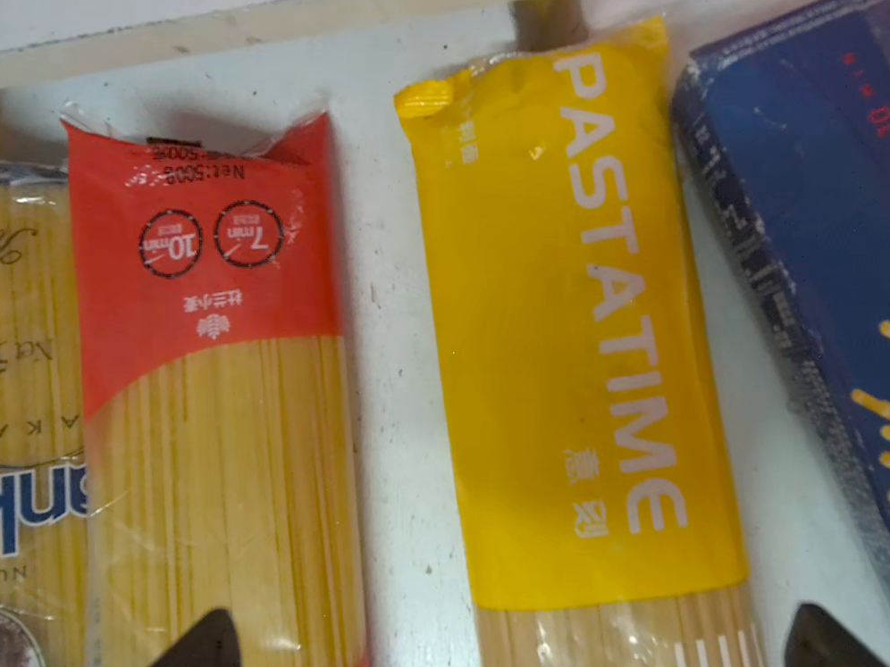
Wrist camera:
- hand lateral shift for the yellow PASTATIME bag near 593,475: 0.027 m right
- end effector approach offset of the yellow PASTATIME bag near 593,475: 0.066 m
